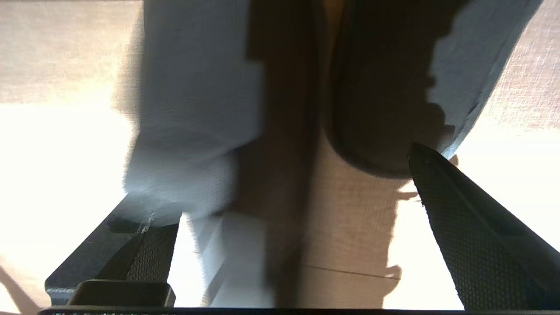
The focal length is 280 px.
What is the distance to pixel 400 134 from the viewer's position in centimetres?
17.1

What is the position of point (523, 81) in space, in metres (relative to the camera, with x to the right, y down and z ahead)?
(0.131, -0.041, 0.151)

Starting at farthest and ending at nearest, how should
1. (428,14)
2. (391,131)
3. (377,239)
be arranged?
(377,239), (391,131), (428,14)

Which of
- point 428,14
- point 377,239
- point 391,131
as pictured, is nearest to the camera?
point 428,14

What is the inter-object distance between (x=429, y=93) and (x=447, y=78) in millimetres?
12

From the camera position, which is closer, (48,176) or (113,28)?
(113,28)

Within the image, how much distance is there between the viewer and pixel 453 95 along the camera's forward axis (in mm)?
158

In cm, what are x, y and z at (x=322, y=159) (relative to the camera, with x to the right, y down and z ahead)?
(2.8, 0.1, 18.7)

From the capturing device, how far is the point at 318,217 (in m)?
0.207

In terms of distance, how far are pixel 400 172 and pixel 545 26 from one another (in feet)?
0.333

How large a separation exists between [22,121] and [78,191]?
2.59 inches

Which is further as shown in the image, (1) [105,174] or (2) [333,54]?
(1) [105,174]

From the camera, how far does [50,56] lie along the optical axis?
0.188 m

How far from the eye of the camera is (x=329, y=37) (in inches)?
6.03

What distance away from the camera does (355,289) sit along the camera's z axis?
230mm

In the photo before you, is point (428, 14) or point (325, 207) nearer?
point (428, 14)

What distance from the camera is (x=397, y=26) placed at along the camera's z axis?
0.146 metres

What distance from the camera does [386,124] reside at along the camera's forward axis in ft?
0.556

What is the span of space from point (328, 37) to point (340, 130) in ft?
0.180

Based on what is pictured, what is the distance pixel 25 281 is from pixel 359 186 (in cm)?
36.0

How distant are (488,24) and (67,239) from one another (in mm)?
356

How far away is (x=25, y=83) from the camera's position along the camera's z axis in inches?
7.88

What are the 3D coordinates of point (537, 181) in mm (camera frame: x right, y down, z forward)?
(157, 15, 171)
